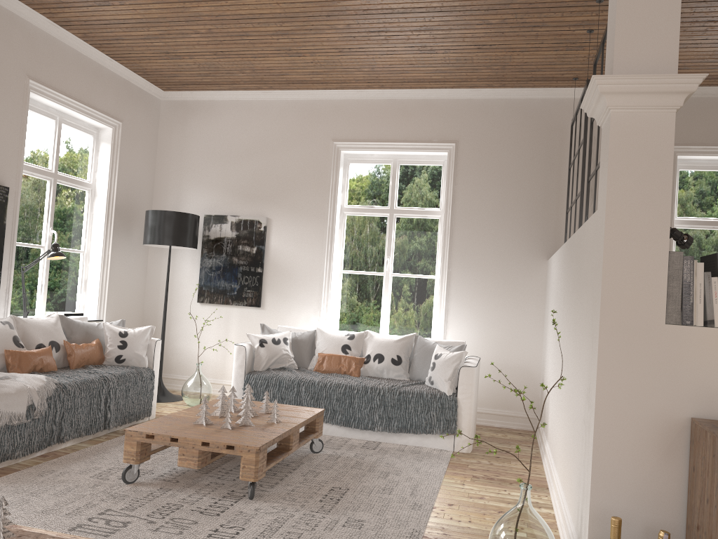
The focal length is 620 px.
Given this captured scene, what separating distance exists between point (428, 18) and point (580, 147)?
145 cm

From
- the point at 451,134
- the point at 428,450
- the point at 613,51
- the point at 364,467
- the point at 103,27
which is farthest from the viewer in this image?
the point at 451,134

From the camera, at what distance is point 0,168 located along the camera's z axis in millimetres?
4597

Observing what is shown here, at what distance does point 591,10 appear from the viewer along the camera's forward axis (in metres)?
4.12

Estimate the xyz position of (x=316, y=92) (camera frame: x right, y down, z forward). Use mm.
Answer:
(-420, -1754, 6159)

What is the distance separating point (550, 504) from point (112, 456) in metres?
2.64

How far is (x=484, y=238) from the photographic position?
5768 millimetres

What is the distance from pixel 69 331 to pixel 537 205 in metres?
4.08

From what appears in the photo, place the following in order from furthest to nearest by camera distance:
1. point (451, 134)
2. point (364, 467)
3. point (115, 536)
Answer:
point (451, 134)
point (364, 467)
point (115, 536)

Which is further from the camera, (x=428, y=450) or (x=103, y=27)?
(x=103, y=27)

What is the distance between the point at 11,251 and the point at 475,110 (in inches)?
163

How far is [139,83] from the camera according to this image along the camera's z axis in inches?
243

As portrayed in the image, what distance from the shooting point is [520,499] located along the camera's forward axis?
8.36 ft

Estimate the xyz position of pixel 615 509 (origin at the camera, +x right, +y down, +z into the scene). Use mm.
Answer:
(953, 890, 2312)

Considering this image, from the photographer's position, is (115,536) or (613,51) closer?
(613,51)

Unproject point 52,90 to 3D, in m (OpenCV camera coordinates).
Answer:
(-2.49, -1.45, 5.05)

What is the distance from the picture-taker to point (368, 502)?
332cm

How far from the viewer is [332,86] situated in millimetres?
6013

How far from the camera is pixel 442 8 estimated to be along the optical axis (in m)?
4.24

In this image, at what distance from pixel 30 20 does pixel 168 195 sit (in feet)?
7.07

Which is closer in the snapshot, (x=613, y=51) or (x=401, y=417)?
(x=613, y=51)

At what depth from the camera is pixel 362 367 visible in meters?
5.16

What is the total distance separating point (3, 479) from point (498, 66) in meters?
4.57
